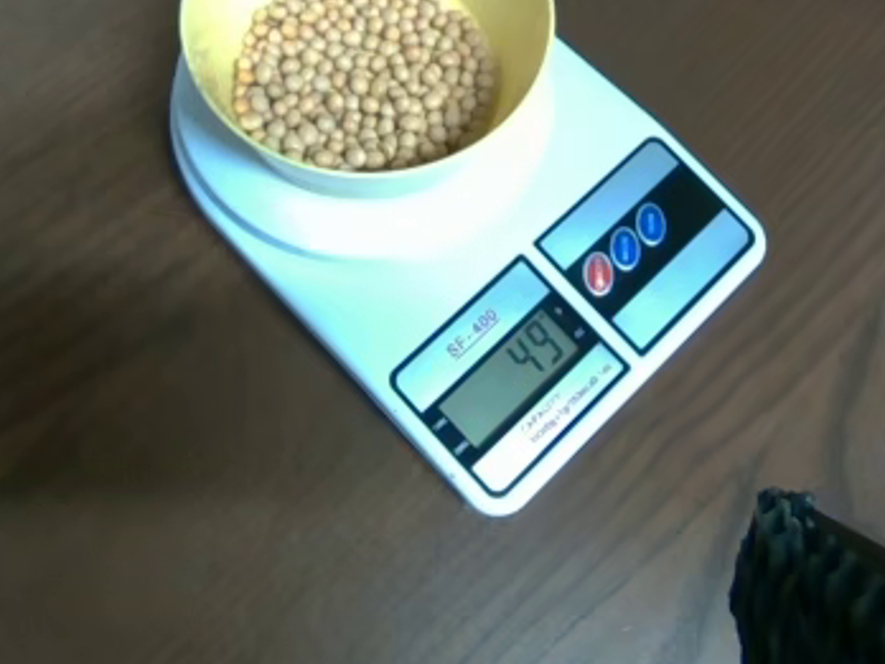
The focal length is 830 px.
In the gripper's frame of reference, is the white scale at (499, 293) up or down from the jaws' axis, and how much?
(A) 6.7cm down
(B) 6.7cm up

A

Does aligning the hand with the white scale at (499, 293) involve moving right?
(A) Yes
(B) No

A

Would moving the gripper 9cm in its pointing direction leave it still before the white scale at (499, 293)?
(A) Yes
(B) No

A

